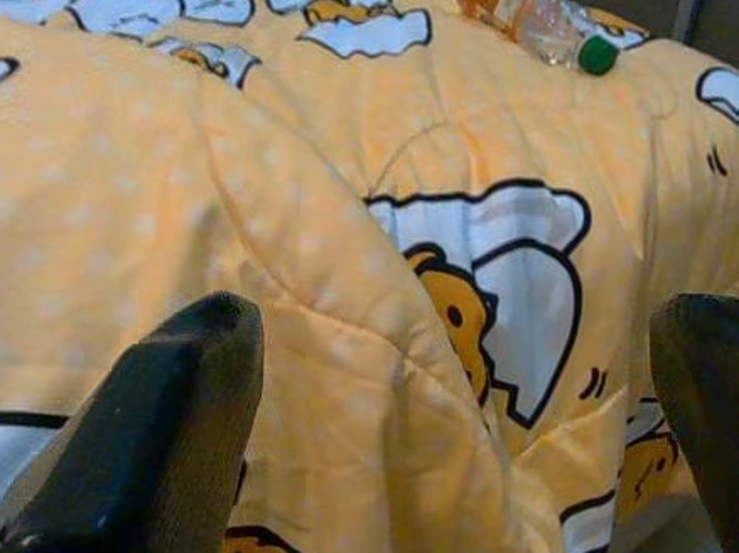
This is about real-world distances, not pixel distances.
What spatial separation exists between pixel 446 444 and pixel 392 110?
9.45 inches

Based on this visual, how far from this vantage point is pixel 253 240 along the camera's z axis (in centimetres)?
32.6

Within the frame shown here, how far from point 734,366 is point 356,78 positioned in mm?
466

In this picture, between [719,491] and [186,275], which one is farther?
[186,275]

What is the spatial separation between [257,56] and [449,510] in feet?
1.243

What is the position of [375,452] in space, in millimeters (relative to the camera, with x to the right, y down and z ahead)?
(3, 81, 320)

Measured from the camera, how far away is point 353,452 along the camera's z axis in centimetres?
32.2

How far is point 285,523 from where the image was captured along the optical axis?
0.338 m

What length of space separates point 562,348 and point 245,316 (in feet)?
1.170

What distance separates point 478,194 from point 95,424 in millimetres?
367

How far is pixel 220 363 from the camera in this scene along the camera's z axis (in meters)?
0.086

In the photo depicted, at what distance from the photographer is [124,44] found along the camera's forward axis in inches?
16.03

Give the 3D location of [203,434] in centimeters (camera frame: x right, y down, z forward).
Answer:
(-1.8, 1.7, 7.8)

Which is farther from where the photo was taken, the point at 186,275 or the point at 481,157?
the point at 481,157

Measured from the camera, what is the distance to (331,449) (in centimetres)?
32.4

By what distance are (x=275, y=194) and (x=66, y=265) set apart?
0.097 metres

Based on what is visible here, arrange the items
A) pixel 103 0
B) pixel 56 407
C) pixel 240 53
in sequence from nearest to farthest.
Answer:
pixel 56 407
pixel 240 53
pixel 103 0

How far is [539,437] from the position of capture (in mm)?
438

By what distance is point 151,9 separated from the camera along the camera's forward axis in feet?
2.145

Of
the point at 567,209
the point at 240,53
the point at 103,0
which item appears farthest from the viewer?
the point at 103,0

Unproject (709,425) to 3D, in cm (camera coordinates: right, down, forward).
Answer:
(4.4, 1.9, 8.7)

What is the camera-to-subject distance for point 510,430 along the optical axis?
0.426m

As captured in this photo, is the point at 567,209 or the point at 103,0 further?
the point at 103,0
